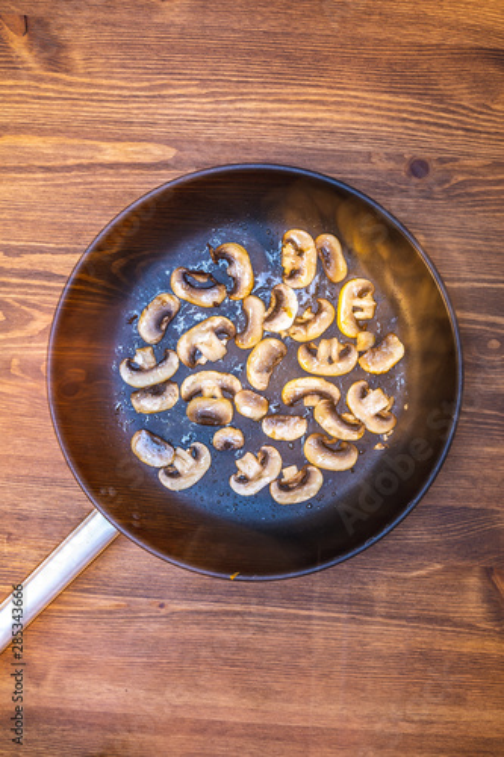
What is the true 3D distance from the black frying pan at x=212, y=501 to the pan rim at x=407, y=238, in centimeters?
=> 22.6
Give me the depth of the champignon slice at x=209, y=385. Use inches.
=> 18.4
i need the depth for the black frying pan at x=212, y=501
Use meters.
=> 0.478
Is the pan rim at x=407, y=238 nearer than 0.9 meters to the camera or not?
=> yes
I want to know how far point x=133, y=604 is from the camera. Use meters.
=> 0.476
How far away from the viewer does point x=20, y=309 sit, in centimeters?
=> 47.2
